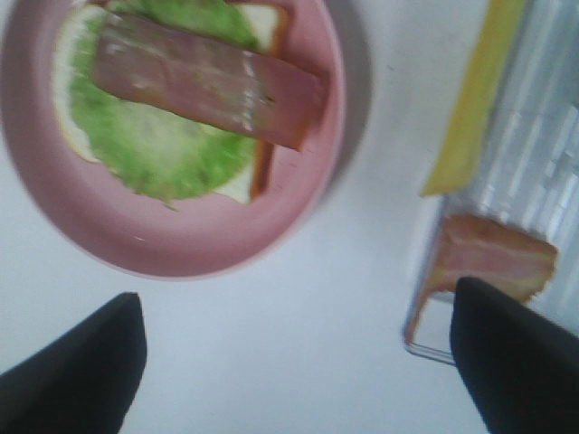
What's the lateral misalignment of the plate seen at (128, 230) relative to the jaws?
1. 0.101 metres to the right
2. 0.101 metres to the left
2. 0.101 metres to the left
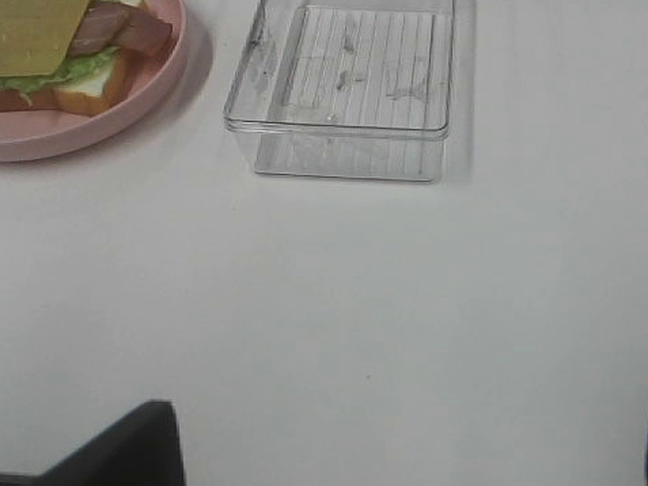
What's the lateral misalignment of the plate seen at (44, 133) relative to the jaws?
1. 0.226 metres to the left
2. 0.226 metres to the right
1. 0.226 metres to the left
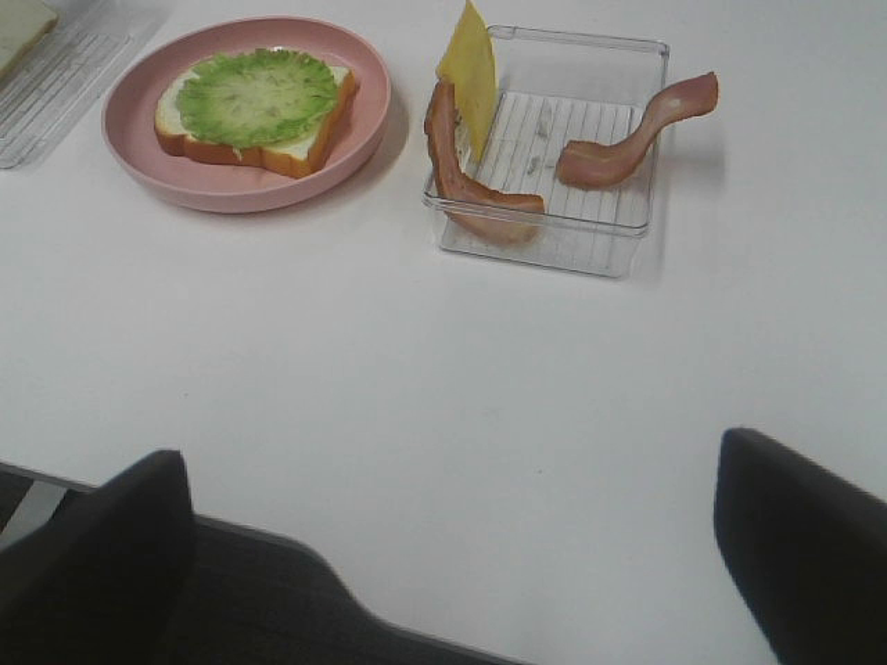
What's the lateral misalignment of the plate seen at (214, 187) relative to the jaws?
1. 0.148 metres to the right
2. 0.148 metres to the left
2. 0.148 metres to the left
